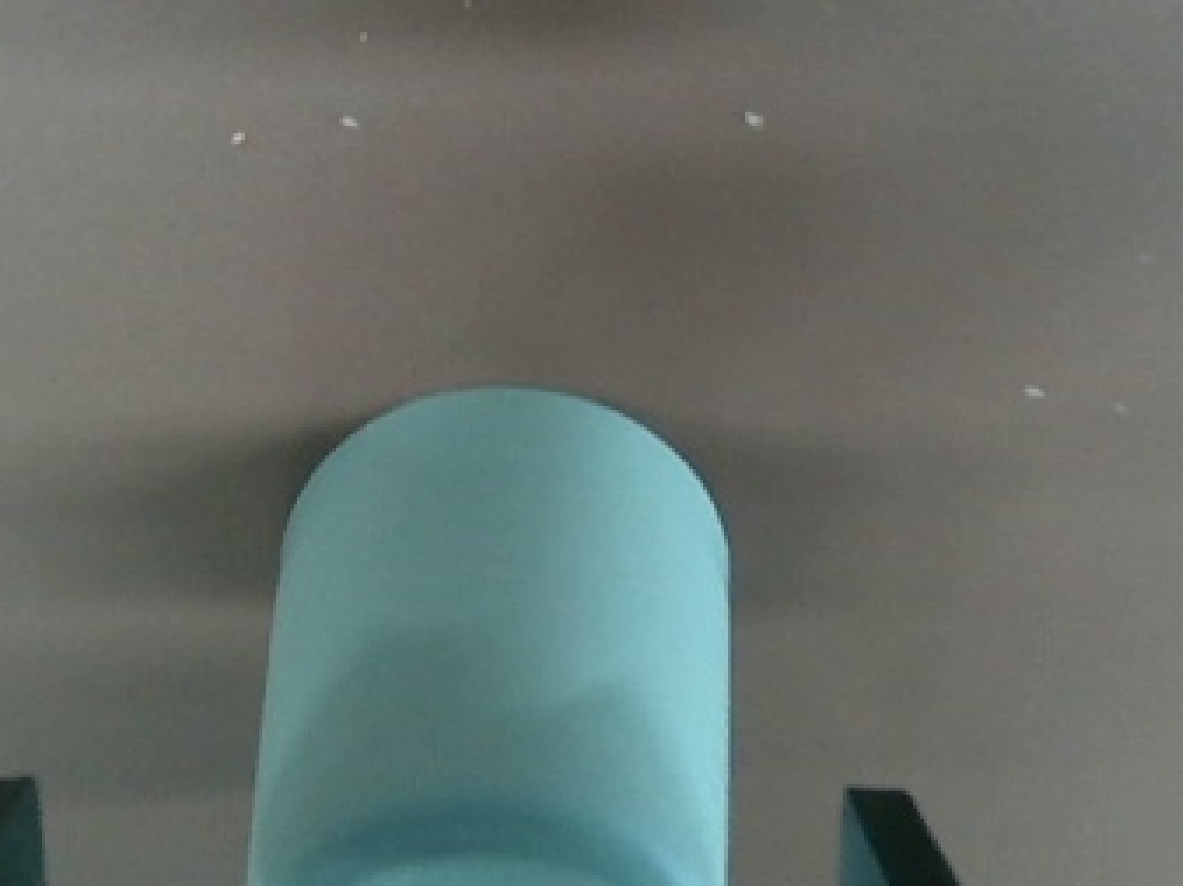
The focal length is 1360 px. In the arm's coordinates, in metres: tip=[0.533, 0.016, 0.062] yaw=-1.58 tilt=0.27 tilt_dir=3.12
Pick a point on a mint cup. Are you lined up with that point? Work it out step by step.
Mint cup: pixel (498, 674)
Where the gripper would land: (455, 820)
Error right in the picture ≈ 0.005 m
Error up in the picture ≈ 0.014 m
Picture right, in the arm's axes = (cos(yaw), sin(yaw)) = (cos(-1.58), sin(-1.58)) = (-0.009, -1.000)
Picture up, in the arm's axes = (-sin(yaw), cos(yaw)) = (1.000, -0.009)
Move = error right × picture right + error up × picture up = 0.005 × (-0.009, -1.000) + 0.014 × (1.000, -0.009) = (0.014, -0.005) m
Goal = tip + move = (0.533, 0.016) + (0.014, -0.005) = (0.547, 0.011) m
Distance to move = √(0.014² + (-0.005)²) = 0.015 m
Lined up (within 0.02 m)? 0.015 < 0.02, so yes
